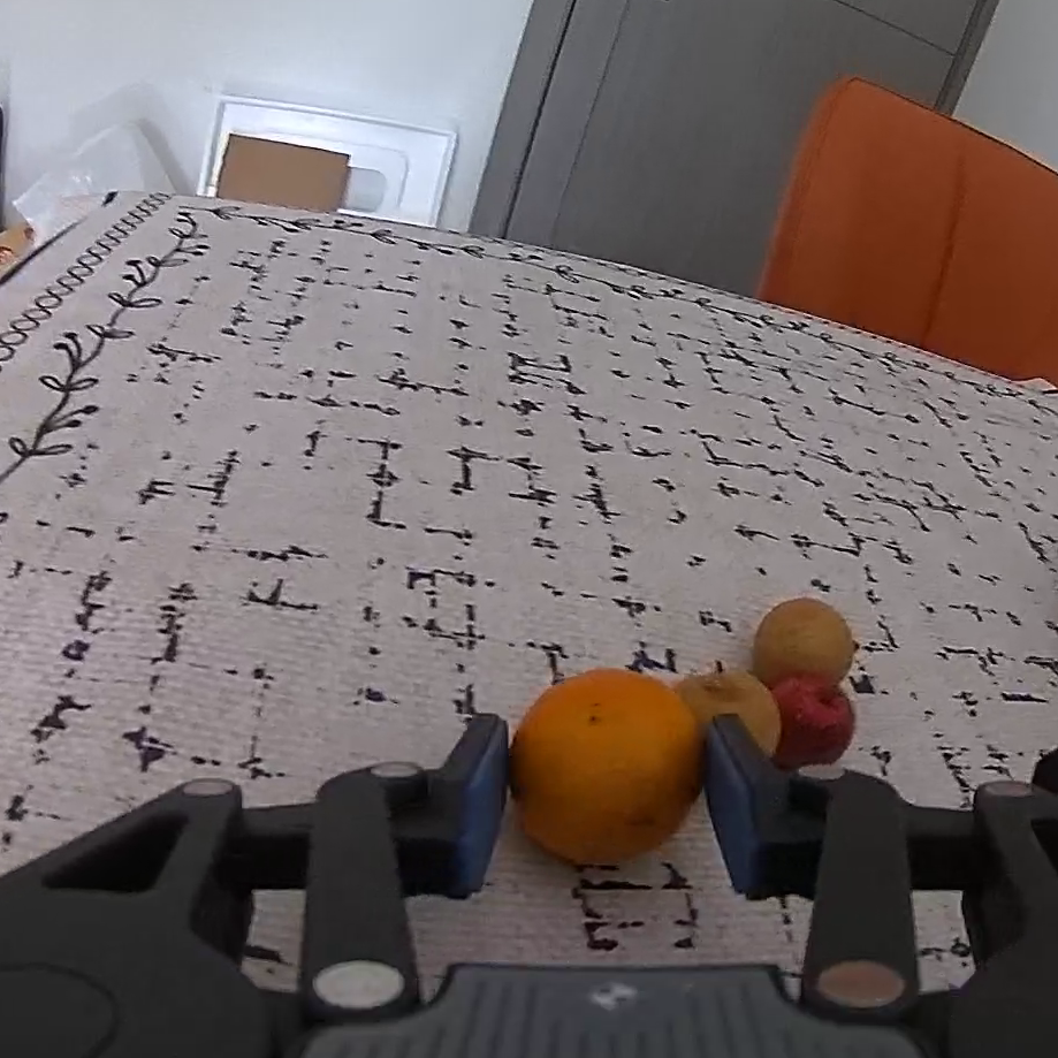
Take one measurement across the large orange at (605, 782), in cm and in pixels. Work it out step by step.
Real span ~ 3.4 cm
Edge pixels: (605, 670), (605, 862)
Apparent span = 862 - 670 = 192 px
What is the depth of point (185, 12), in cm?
122.2
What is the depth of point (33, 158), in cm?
130.0
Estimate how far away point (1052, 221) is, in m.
0.794
